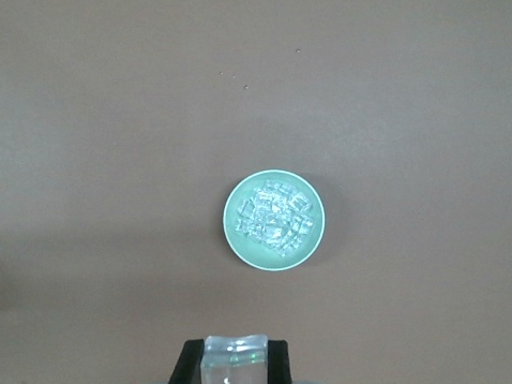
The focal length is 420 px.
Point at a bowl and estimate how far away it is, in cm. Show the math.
Position in the image: (252, 252)
Edges: (238, 256), (310, 184)
Size in the image = sqrt((310 - 238)^2 + (256 - 184)^2) = 102 px
Physical size ≈ 13.8 cm
Distance = focal length * physical size / size in the image = 420 * 13.8 / 102 = 56.8 cm
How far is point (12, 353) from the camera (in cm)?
63.0
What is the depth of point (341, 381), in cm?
62.2
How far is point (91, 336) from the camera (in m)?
0.624
